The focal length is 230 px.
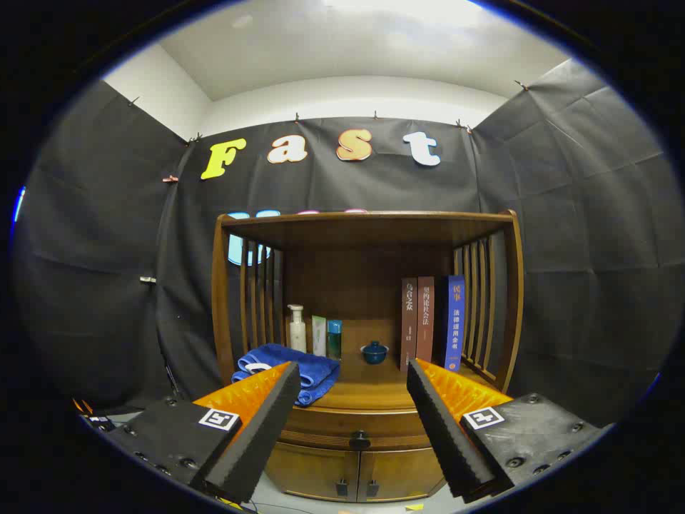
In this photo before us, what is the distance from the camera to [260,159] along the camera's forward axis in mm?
1267

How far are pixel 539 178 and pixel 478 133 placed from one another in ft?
2.448

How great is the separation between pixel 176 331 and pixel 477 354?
1407 millimetres

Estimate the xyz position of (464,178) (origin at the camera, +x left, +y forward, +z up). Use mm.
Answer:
(-725, 1202, 558)

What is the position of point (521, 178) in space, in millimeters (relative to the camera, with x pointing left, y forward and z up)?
(-905, 866, 476)

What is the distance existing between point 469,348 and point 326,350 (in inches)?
15.19

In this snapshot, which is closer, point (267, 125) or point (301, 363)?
point (301, 363)

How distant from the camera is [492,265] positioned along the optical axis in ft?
1.395

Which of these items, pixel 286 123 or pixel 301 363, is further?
pixel 286 123

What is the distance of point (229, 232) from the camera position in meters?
0.433

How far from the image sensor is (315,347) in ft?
1.914

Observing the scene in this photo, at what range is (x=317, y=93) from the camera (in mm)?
1505

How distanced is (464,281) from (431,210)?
78.2 cm

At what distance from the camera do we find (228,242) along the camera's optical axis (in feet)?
1.399

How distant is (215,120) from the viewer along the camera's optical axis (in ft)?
4.726

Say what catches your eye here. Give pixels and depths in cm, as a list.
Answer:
- drawer [357, 427]: 29.1 cm
- folded blue towel [317, 370]: 39.8 cm
- countertop [367, 395]: 37.4 cm
- small blue lidded bowl [374, 353]: 53.7 cm
- teal-capped container [335, 338]: 56.9 cm
- white pump bottle [297, 328]: 58.1 cm

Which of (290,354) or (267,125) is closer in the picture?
(290,354)

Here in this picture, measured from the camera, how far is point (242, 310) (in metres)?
0.466
